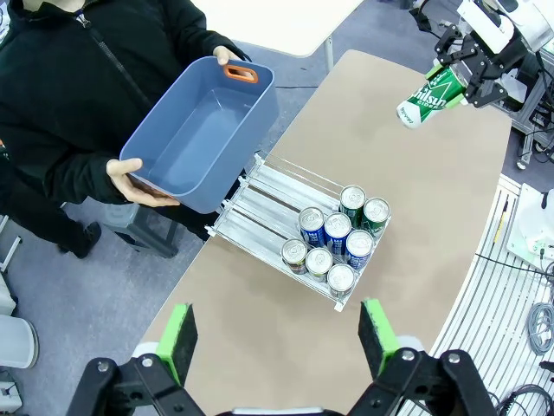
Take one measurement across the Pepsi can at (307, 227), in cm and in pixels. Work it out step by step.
Actual span: about 4.5 cm
Edge pixels: (299, 227), (323, 227)
Span in pixels = 323 - 299 = 24 px
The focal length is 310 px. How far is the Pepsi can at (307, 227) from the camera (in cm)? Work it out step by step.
Depth = focal length * actual span / span in pixels = 310 * 4.5 / 24 = 58.1 cm
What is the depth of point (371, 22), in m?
2.282
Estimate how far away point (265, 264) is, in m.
0.729
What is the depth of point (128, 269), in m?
1.779
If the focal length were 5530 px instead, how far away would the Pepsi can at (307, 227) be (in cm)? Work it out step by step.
Depth = focal length * actual span / span in pixels = 5530 * 4.5 / 24 = 1036.9 cm
